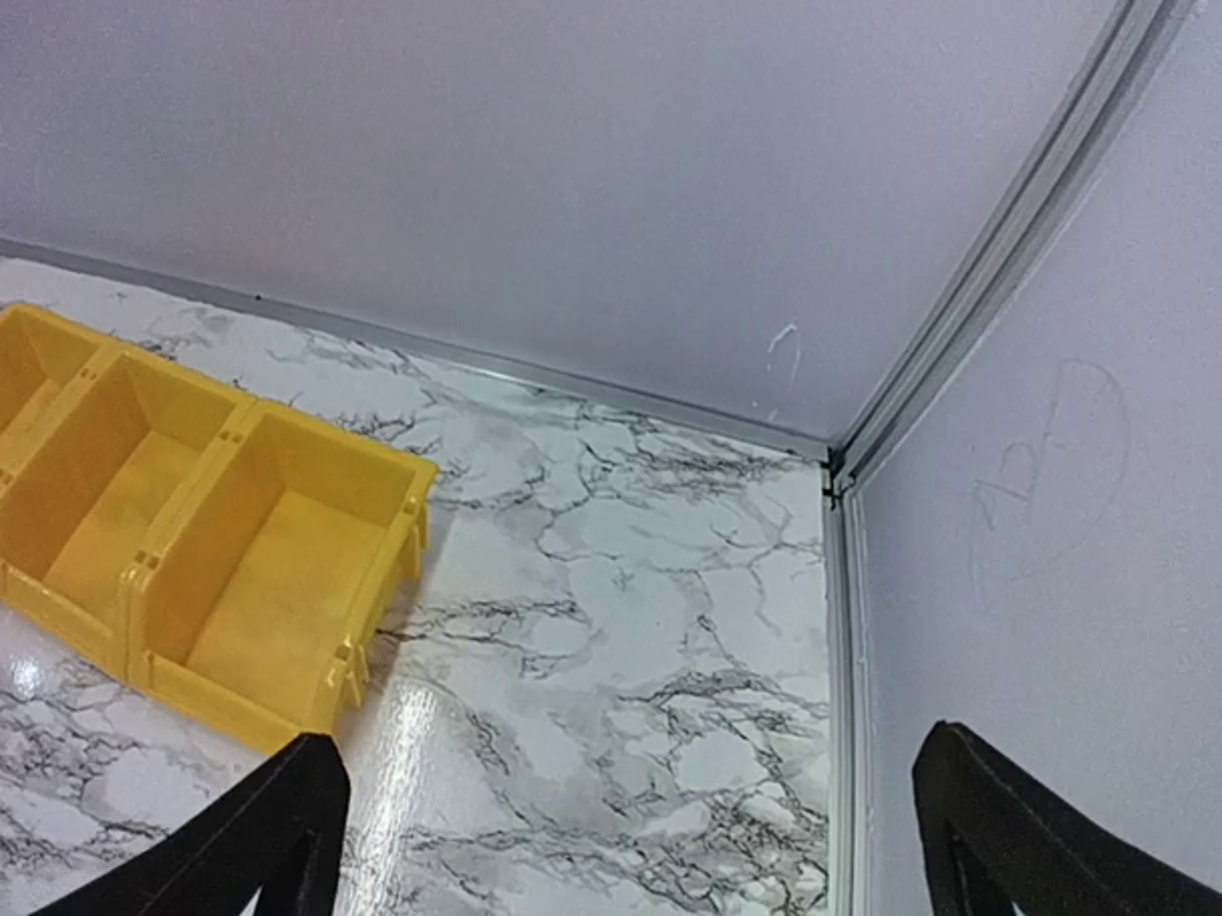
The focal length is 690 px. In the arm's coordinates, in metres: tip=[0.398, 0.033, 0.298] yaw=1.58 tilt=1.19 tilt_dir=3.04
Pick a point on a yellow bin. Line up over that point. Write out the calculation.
Yellow bin: at (212, 542)
Where the gripper would land: (494, 882)
Gap right in the picture ~ -0.178 m
Gap up in the picture ~ 0.156 m
Picture right, in the arm's axes = (cos(yaw), sin(yaw)) = (cos(1.58), sin(1.58)) = (-0.009, 1.000)
Picture up, in the arm's axes = (-sin(yaw), cos(yaw)) = (-1.000, -0.009)
Move = gap right * picture right + gap up * picture up = -0.178 * (-0.009, 1.000) + 0.156 * (-1.000, -0.009) = (-0.154, -0.179) m
New position = tip + move = (0.398, 0.033) + (-0.154, -0.179) = (0.244, -0.146) m
Distance to move = sqrt((-0.154)**2 + (-0.179)**2) = 0.236 m
Lined up already (within 0.02 m)? 0.236 >= 0.02, so no
